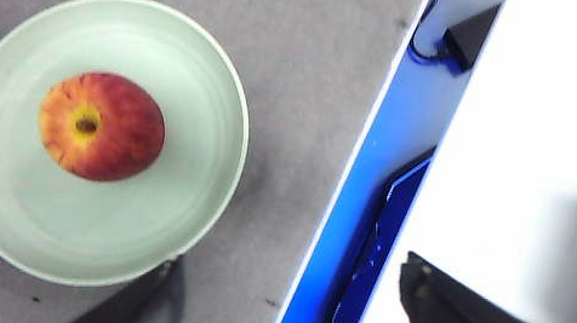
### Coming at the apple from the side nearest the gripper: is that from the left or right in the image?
Right

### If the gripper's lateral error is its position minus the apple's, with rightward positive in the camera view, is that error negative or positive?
Positive

